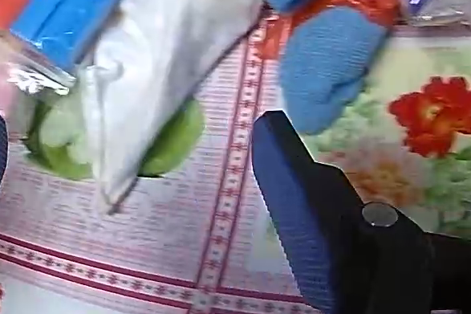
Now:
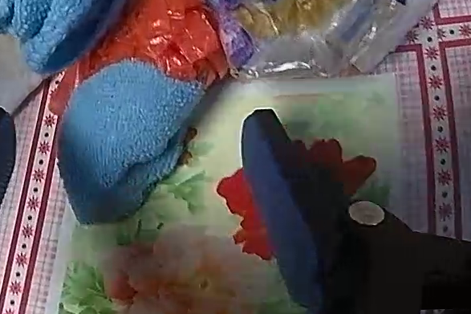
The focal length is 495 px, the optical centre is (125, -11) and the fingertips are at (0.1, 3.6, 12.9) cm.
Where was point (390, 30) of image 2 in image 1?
out of view
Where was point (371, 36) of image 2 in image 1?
out of view
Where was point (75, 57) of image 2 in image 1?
[301, 2]
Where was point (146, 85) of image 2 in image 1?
[354, 25]
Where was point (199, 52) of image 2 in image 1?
[389, 4]
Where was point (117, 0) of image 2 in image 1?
out of view
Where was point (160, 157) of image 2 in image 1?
[355, 81]
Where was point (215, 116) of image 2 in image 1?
[381, 60]
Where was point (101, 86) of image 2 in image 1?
[322, 24]
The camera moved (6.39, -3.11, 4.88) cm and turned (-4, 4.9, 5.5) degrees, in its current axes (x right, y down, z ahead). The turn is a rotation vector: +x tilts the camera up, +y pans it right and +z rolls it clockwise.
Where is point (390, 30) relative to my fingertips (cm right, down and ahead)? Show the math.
Same point in image 1: out of view, so can't triangulate
Depth by eye ≈ 11.9 cm
Right of the camera ≈ 7.1 cm
Down from the camera ≈ 1.1 cm
Offset = (right, down, depth) − fingertips = (7.1, 1.1, 11.9) − (0.1, 3.6, 12.9) = (7.0, -2.5, -1.0) cm
Between the fingers? no
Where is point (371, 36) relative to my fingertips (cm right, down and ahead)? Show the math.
Same point in image 1: out of view, so can't triangulate
Depth by eye ≈ 11.0 cm
Right of the camera ≈ 6.0 cm
Down from the camera ≈ 1.1 cm
Offset = (right, down, depth) − fingertips = (6.0, 1.1, 11.0) − (0.1, 3.6, 12.9) = (5.9, -2.5, -1.9) cm
Between the fingers? no
